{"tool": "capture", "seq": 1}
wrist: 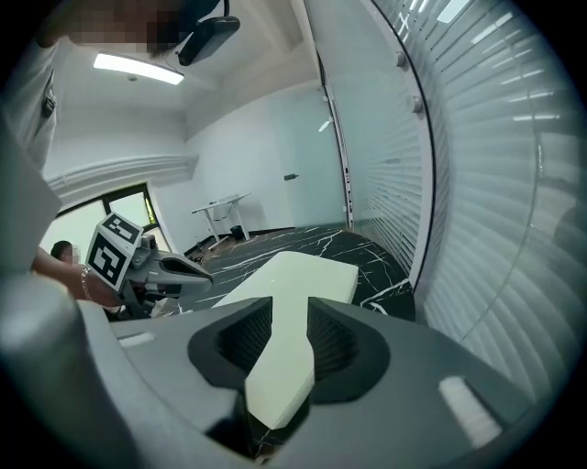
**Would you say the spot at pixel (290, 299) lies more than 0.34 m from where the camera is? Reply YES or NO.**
NO

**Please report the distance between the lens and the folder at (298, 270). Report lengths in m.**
Approximately 0.33 m.

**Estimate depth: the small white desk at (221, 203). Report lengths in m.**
Depth: 1.89 m.

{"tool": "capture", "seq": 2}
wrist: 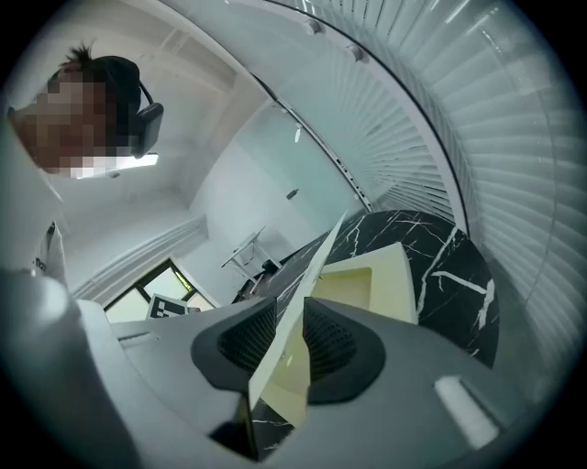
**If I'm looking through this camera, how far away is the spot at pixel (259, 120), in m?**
I'd say 1.84 m.

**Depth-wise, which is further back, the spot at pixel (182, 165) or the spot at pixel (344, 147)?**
My answer is the spot at pixel (182, 165).

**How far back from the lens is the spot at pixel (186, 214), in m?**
The depth is 2.94 m.

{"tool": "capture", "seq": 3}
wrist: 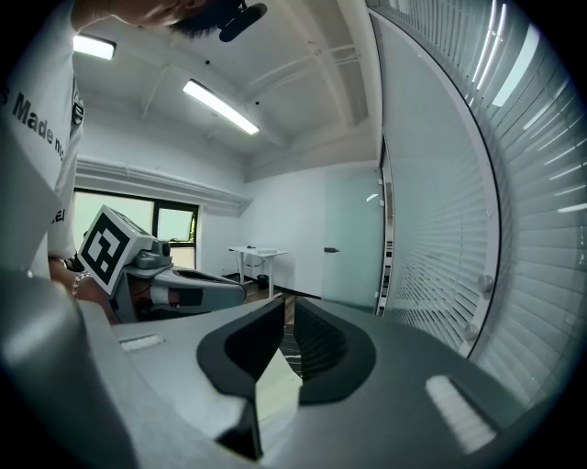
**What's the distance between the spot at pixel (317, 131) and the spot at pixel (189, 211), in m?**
About 3.25 m.

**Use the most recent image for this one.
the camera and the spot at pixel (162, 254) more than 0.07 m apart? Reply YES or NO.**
YES

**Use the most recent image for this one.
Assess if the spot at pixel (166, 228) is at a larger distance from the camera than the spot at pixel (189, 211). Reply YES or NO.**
NO

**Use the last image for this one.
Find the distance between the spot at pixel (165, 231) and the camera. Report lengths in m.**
It's roughly 2.28 m from the lens.

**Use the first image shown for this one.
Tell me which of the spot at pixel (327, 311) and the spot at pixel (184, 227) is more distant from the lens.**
The spot at pixel (184, 227).

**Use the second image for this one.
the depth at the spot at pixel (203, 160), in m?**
Looks like 2.44 m.

